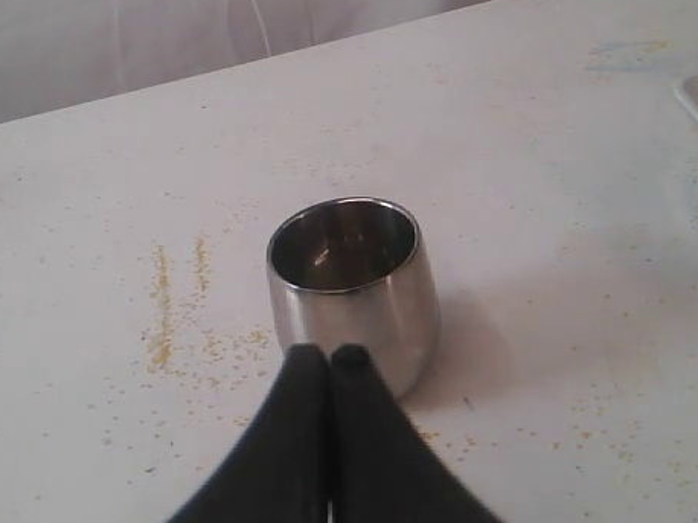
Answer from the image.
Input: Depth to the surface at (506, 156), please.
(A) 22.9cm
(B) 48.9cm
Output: (B) 48.9cm
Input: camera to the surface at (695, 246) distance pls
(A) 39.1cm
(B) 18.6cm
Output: (A) 39.1cm
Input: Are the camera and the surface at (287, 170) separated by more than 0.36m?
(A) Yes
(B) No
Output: (A) Yes
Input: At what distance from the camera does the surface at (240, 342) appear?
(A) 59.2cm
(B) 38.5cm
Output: (B) 38.5cm
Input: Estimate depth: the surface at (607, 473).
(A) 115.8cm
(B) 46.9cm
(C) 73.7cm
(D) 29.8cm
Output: (D) 29.8cm
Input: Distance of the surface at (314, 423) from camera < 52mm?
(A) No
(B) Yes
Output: (A) No
